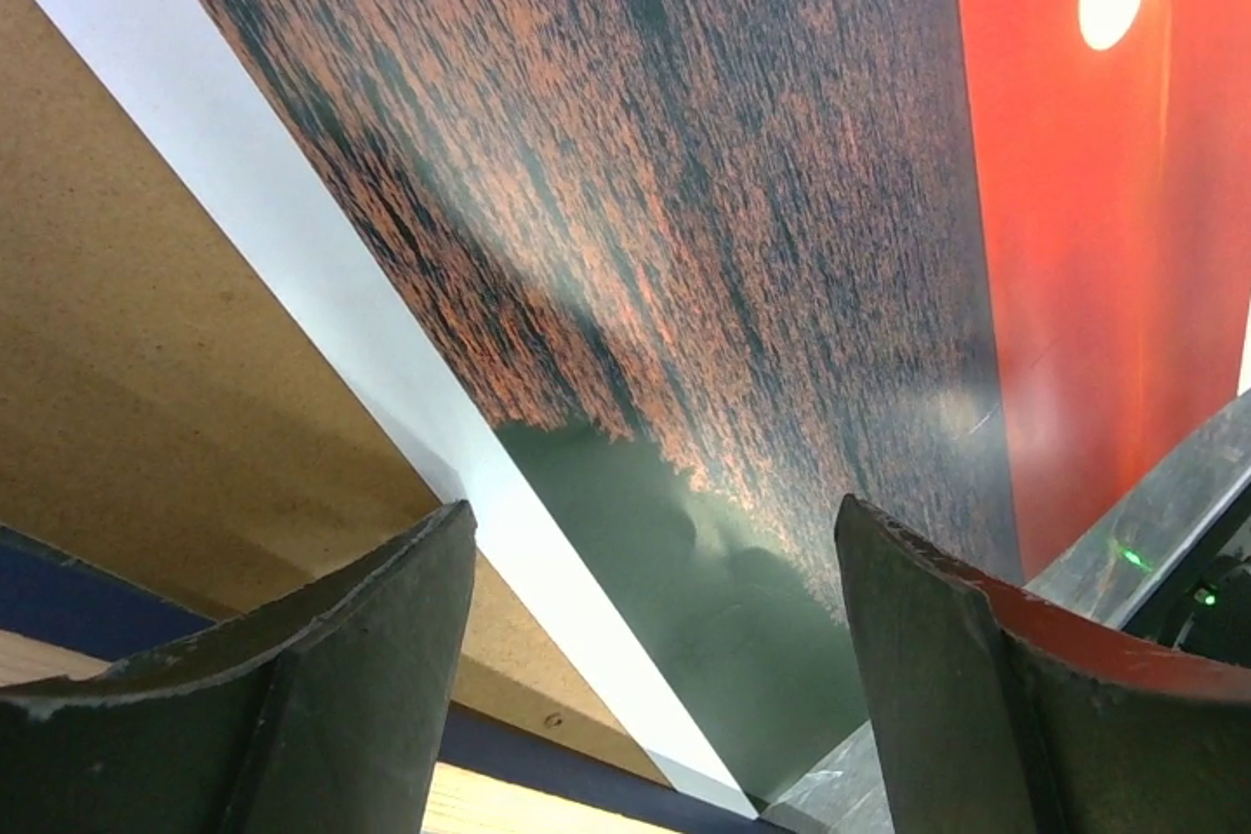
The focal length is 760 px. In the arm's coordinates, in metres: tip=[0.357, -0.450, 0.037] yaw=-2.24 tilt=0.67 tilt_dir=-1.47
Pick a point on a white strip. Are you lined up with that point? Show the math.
White strip: at (148, 44)
Spot straight below the gripper: (607, 468)
Gap right in the image ≈ -0.067 m
Gap up in the image ≈ 0.083 m
Image right, in the arm's axes = (cos(yaw), sin(yaw)) = (cos(-2.24), sin(-2.24)) = (-0.620, -0.784)
Image up, in the arm's axes = (-sin(yaw), cos(yaw)) = (0.784, -0.620)
Move = gap right × image right + gap up × image up = -0.067 × (-0.620, -0.784) + 0.083 × (0.784, -0.620) = (0.107, 0.001) m
New position = tip + move = (0.357, -0.450) + (0.107, 0.001) = (0.464, -0.449) m
Length of the move = √(0.107² + 0.001²) = 0.107 m
Lined up (within 0.02 m)? 0.107 ≥ 0.02, so no
